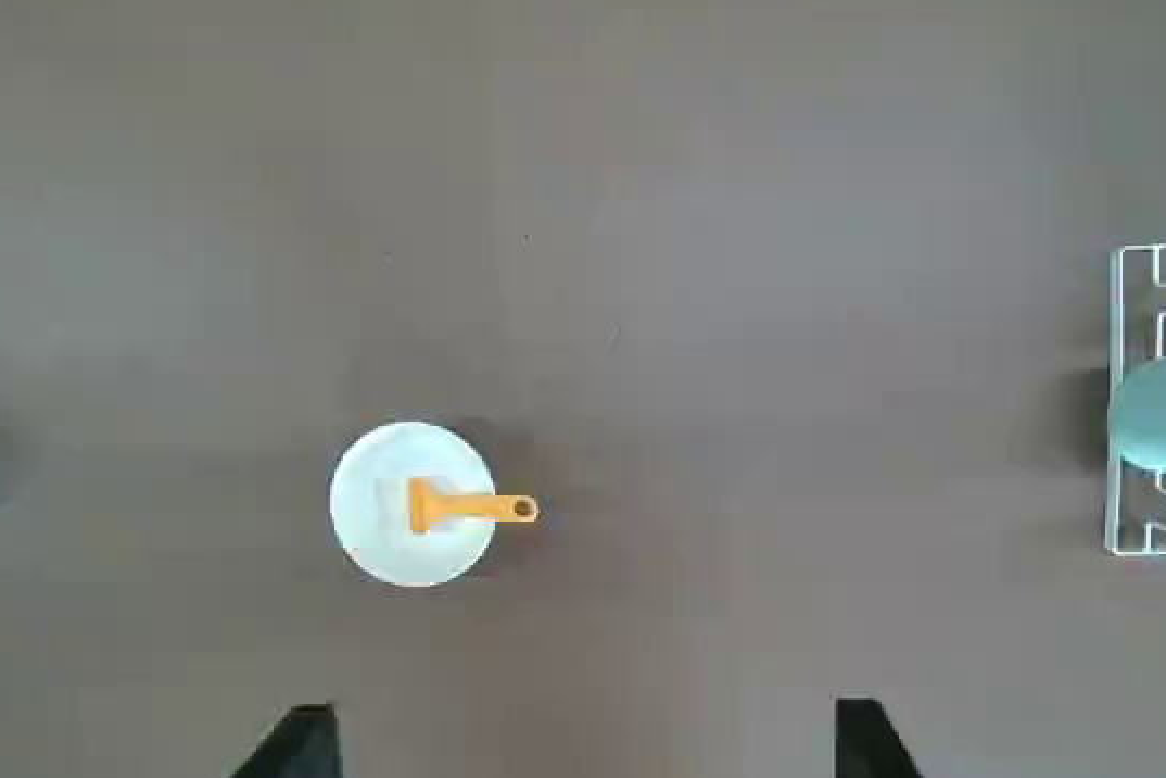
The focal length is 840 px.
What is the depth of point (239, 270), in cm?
62.5
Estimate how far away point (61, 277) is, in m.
0.627
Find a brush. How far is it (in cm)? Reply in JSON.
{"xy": [470, 509], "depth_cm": 60.3}
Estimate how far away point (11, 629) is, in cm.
65.6
